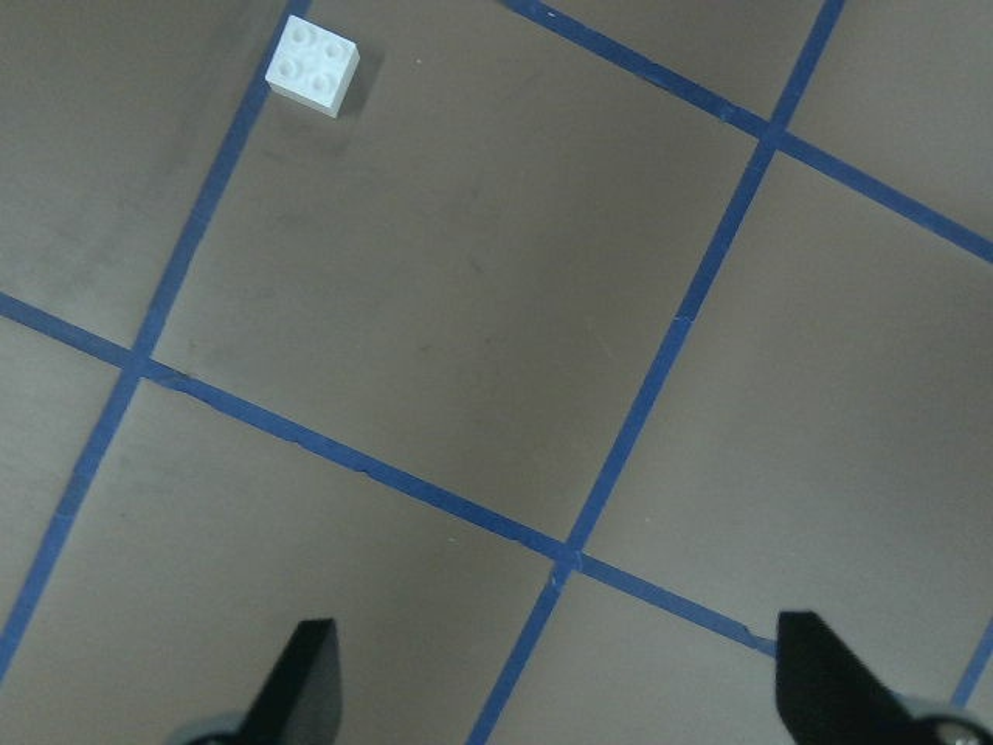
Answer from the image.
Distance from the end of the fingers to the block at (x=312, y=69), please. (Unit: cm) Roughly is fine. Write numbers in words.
twenty-eight centimetres
